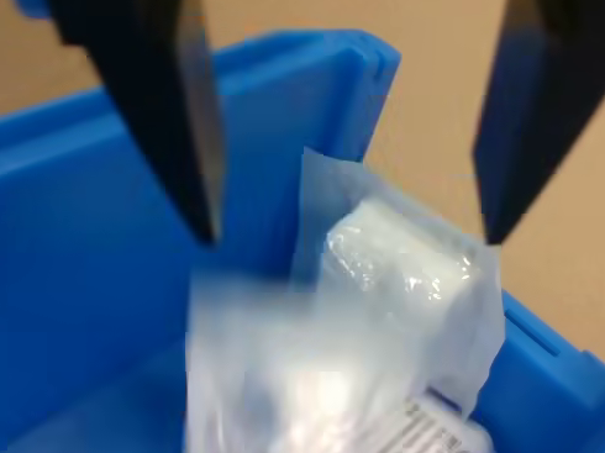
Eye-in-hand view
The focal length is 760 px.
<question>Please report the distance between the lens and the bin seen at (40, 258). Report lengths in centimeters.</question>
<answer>about 22cm</answer>
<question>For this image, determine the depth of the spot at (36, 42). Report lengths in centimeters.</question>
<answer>about 40cm</answer>
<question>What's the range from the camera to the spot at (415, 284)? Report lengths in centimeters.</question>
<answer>about 24cm</answer>
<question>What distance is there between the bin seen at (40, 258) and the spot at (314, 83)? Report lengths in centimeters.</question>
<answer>about 10cm</answer>
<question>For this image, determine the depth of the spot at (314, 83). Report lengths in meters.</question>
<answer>about 0.24m</answer>
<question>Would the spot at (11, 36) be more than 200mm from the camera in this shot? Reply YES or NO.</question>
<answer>YES</answer>
